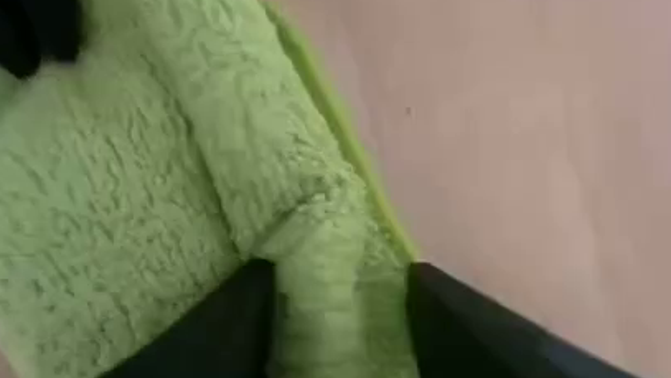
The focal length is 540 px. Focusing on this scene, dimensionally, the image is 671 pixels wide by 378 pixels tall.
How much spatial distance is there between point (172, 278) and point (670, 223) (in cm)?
11.9

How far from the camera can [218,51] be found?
3.99 inches

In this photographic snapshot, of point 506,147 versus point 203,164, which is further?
point 506,147

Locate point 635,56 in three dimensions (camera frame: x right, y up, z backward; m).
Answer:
(0.074, 0.033, -0.137)

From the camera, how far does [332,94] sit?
0.125 m

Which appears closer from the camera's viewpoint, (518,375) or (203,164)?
(518,375)

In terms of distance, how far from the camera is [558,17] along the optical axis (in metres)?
0.135

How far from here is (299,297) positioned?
0.323 feet

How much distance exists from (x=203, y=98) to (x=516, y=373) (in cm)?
7.1

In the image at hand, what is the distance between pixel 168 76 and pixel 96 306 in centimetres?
4.8

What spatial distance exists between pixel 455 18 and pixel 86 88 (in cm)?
8.6

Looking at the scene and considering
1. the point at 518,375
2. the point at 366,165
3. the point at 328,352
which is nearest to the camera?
the point at 518,375

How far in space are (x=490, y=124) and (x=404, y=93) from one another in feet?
0.072

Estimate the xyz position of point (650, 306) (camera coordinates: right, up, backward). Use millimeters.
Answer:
(76, -28, -134)

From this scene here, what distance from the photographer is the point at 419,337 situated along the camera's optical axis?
9.8 cm

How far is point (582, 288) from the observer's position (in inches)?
5.17

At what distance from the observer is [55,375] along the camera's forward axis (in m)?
0.104

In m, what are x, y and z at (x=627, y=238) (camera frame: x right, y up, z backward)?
(0.070, -0.012, -0.134)

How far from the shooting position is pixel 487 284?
0.128 metres

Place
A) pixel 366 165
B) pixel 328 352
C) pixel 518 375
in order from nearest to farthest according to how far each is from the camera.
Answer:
pixel 518 375 < pixel 328 352 < pixel 366 165

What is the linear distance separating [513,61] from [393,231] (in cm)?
5.3

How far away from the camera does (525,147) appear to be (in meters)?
0.132
